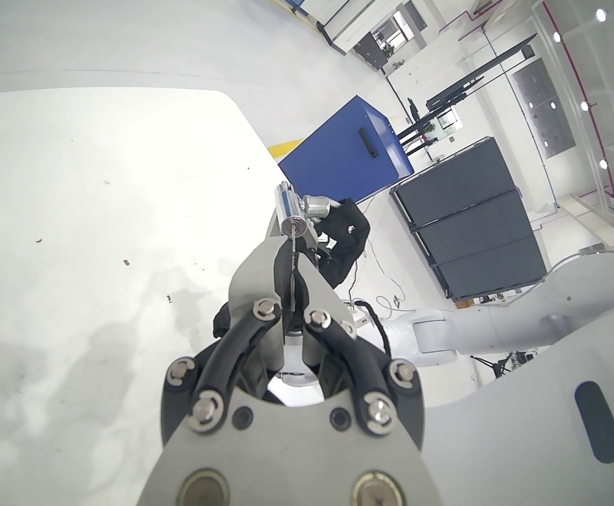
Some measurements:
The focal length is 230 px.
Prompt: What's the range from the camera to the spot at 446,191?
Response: 327.6 cm

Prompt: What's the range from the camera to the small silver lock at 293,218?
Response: 16.4 cm

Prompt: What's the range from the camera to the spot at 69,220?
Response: 29.6 cm

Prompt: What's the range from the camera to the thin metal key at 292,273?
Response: 12.3 cm

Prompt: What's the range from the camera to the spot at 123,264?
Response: 32.7 cm

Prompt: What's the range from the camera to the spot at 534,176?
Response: 447.8 cm

